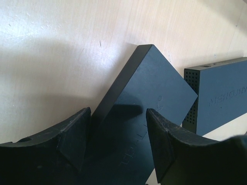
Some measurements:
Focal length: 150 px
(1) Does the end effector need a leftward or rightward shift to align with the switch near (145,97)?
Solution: right
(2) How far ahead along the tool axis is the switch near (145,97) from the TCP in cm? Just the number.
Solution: 1.4
